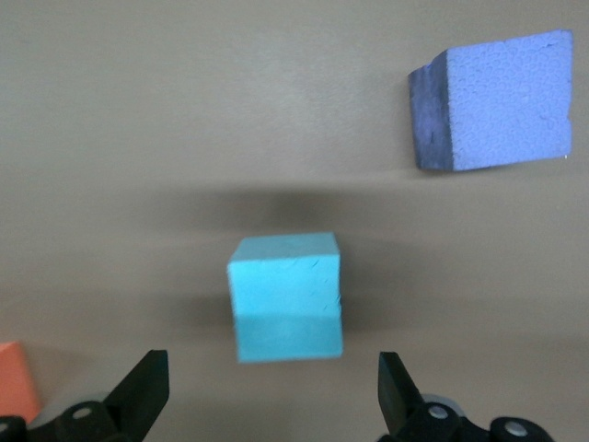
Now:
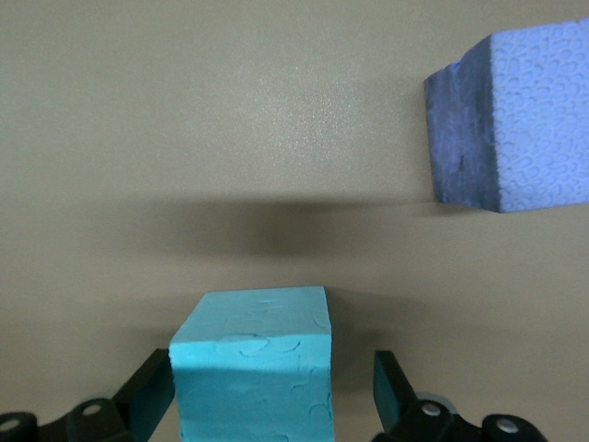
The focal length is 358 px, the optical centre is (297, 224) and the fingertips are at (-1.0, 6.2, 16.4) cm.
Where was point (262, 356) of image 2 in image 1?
[292, 271]
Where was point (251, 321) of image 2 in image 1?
[282, 250]
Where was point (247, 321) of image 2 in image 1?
[279, 250]
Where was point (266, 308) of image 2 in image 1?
[291, 245]
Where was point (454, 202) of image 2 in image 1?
[428, 166]
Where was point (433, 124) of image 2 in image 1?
[415, 108]
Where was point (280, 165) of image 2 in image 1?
[299, 140]
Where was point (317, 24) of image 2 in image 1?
[328, 32]
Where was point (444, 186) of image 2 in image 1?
[422, 155]
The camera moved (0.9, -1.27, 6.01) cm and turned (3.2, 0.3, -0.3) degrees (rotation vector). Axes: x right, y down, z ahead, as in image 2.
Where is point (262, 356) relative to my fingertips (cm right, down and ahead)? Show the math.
In image 1: (292, 271)
Lens distortion: small
With the camera's turn undone = (292, 271) rotated by (-3.2, -0.3, 0.3) degrees = (290, 291)
Disparity in y = 291 - 356 = -65 px
Pixels from centre = 291 - 224 = 67 px
Depth = (focal length × move down - pixels from centre × move ahead) / disparity = (358 × (-1.27) - 67 × 6.01) / (-65) = (-454.66 - 402.67) / (-65) = -857.33 / (-65) = 13.2 cm
Right of the camera = (x - centre x) × depth / focal length = (262 - 297) × 13.2 / 358 = -1.3 cm
Down from the camera = (y - centre y) × depth / focal length = (356 - 224) × 13.2 / 358 = 4.9 cm
From the fingertips = (right, down, depth) - fingertips = (-1.3, 4.9, 13.2) - (-1.0, 6.2, 16.4) = (-0.3, -1.3, -3.2) cm
Would closing now pinch that exact spot? maybe
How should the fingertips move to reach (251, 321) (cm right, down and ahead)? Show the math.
In image 1: (282, 250)
Lens distortion: small
With the camera's turn undone = (282, 250) rotated by (-3.2, -0.3, 0.3) degrees = (280, 270)
Disparity in y = 270 - 321 = -51 px
Pixels from centre = 270 - 224 = 46 px
Depth = (focal length × move down - pixels from centre × move ahead) / disparity = (358 × (-1.27) - 46 × 6.01) / (-51) = (-454.66 - 276.46) / (-51) = -731.12 / (-51) = 14.3 cm
Right of the camera = (x - centre x) × depth / focal length = (251 - 297) × 14.3 / 358 = -1.8 cm
Down from the camera = (y - centre y) × depth / focal length = (321 - 224) × 14.3 / 358 = 3.9 cm
From the fingertips = (right, down, depth) - fingertips = (-1.8, 3.9, 14.3) - (-1.0, 6.2, 16.4) = (-0.8, -2.3, -2.1) cm
Would closing now pinch that exact spot? no
